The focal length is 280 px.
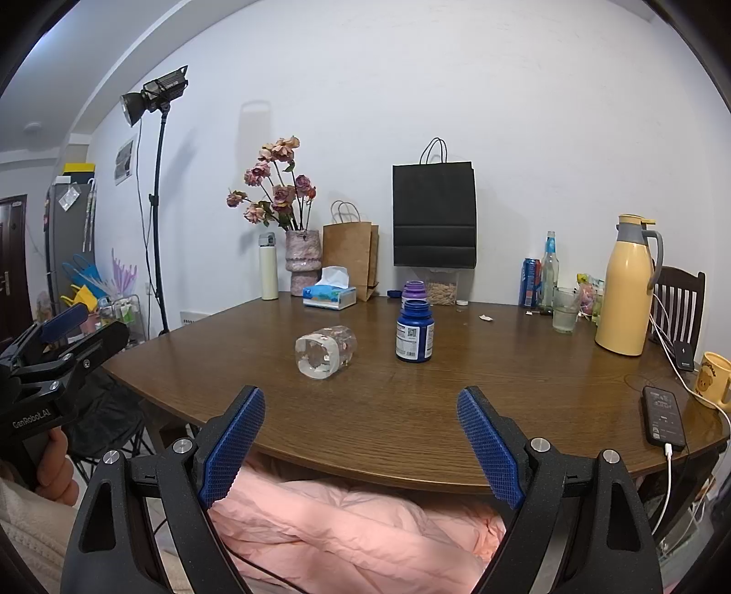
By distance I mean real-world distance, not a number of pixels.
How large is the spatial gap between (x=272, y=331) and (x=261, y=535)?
18.32 inches

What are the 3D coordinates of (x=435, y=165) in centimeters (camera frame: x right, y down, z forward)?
(22.3, -42.7, 73.5)

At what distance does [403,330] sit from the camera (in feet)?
1.500

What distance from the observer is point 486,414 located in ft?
0.283

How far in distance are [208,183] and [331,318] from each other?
3.337 feet

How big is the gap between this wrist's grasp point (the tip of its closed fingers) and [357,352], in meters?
0.388

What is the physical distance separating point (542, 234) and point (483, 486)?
34.82 inches

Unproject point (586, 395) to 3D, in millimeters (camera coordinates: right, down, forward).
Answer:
(340, 130, 304)

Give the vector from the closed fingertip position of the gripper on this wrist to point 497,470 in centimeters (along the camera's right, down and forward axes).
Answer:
(4.2, 1.4, -6.0)

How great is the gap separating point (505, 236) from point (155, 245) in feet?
4.303

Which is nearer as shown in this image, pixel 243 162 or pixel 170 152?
pixel 243 162

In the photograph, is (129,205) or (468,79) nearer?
(468,79)

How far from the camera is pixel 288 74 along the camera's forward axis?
0.892 m

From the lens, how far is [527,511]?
4.5 centimetres

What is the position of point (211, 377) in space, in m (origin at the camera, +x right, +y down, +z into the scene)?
(-0.242, 0.111, 0.402)

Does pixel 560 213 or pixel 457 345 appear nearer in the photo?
pixel 457 345

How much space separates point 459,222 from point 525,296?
13.57 inches

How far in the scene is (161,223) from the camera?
4.265 ft

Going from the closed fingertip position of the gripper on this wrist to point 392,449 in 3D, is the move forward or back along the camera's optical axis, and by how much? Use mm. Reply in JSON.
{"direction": "forward", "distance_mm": 131}

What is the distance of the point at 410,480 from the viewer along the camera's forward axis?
21.8 cm

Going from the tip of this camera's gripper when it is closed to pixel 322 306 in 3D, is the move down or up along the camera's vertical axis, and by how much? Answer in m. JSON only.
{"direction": "up", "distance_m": 0.045}

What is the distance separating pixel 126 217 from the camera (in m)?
1.405

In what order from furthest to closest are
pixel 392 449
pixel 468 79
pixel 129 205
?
pixel 129 205 > pixel 468 79 > pixel 392 449

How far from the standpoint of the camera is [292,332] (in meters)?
0.621

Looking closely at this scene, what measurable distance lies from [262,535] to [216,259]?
1.267 metres

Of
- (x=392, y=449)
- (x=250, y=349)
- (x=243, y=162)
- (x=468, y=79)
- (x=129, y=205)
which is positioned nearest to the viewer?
(x=392, y=449)

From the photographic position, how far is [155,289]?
1.429m
